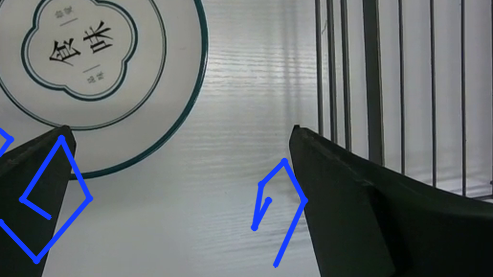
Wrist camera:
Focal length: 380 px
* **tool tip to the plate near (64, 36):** 14 centimetres
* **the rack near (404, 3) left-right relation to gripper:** right
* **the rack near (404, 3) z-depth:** 31 centimetres
